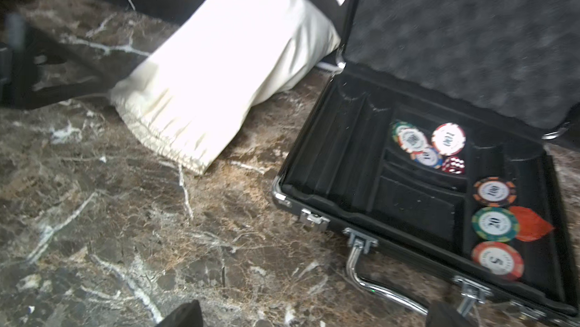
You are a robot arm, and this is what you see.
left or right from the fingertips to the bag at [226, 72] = Left
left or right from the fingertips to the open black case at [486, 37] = Right
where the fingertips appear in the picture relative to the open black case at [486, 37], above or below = Below
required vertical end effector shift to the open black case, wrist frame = 4.1 in up
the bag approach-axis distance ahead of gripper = 9.3 in
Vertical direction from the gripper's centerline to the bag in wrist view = Up
